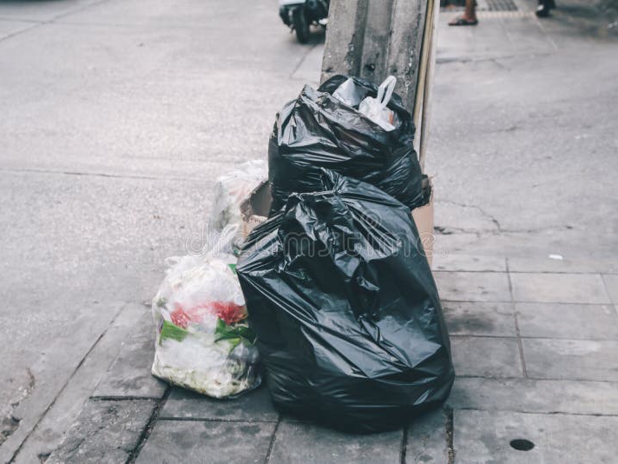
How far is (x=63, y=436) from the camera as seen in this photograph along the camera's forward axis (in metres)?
2.95

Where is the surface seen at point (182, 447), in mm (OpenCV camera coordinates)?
(-466, 797, 2784)

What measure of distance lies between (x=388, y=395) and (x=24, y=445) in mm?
1510

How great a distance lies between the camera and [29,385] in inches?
137

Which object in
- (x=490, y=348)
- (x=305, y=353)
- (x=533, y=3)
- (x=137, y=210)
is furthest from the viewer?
(x=533, y=3)

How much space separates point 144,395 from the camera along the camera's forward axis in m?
3.10

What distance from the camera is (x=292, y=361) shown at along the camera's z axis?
2.76 metres

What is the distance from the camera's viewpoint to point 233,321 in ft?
10.1

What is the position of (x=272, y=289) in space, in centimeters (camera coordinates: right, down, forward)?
(-13, 21, 271)

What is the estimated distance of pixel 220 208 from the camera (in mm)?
3753

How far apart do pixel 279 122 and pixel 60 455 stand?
1555mm

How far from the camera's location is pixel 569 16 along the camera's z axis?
10696 millimetres

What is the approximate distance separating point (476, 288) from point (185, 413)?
1657mm

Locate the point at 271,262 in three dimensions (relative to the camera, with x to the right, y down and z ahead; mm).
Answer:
(-139, 113, 2769)

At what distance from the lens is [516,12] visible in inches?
445

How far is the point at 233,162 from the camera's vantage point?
596cm

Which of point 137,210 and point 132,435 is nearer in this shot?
point 132,435

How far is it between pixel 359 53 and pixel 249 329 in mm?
1398

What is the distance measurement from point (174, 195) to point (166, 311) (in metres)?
2.40

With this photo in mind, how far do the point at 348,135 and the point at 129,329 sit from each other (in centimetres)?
157

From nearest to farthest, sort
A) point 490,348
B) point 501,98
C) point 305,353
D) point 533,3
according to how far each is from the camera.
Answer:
point 305,353, point 490,348, point 501,98, point 533,3

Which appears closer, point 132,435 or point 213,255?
point 132,435
